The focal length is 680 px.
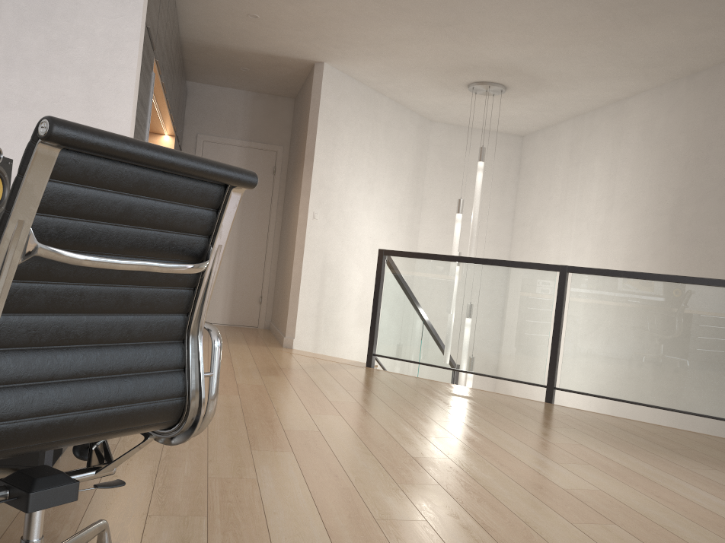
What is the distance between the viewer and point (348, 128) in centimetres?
675

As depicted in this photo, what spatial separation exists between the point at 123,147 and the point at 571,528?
1993 mm

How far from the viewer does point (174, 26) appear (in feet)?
16.3

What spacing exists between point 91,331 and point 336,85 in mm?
5635

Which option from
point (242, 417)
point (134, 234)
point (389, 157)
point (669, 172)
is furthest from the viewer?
point (389, 157)

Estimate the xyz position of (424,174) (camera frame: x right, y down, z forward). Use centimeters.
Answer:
(75, -118, 822)

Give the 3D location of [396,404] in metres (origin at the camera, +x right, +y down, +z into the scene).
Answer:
(0.21, 0.83, 4.21)

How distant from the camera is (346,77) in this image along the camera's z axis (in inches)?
261

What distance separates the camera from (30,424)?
1134 millimetres

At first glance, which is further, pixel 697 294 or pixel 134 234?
pixel 697 294

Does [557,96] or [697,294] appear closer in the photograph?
[697,294]

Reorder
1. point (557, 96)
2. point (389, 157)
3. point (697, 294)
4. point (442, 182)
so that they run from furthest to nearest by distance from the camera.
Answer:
point (442, 182) → point (389, 157) → point (557, 96) → point (697, 294)

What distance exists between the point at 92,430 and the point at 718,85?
5421 mm

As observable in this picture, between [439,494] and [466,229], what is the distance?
6076 mm

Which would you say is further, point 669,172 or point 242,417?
point 669,172

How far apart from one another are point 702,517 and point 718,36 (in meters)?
3.54

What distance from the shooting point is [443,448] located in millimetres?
3242

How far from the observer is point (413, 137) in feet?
25.9

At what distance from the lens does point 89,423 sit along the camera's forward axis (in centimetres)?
124

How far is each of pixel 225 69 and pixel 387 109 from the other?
1.75 m

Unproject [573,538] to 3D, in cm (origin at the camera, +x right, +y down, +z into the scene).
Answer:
(71, 89, 224)

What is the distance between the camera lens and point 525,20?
480cm

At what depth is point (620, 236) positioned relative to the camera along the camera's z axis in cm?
626
